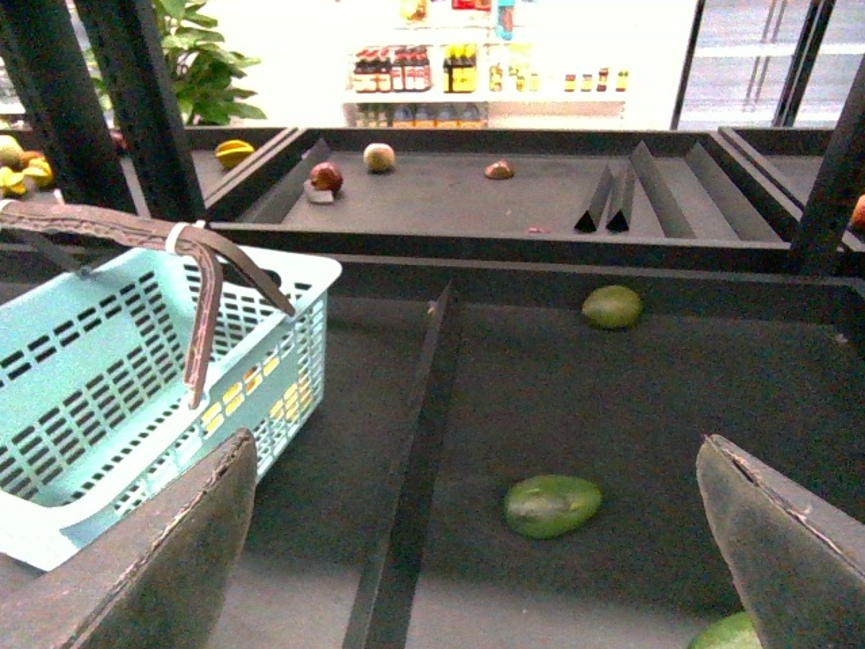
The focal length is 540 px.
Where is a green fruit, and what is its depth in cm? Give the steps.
Location: (545, 506)
Edge pixels: (504, 507), (599, 507)
Size in pixels = 599 - 504 = 95 px
Actual size: about 9.3 cm
Depth = focal length * actual size / size in pixels = 540 * 9.3 / 95 = 52.9 cm
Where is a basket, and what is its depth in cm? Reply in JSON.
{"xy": [100, 425], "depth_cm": 62.1}
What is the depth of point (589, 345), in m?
0.805
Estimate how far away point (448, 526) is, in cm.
55.3
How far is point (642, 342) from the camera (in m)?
0.808
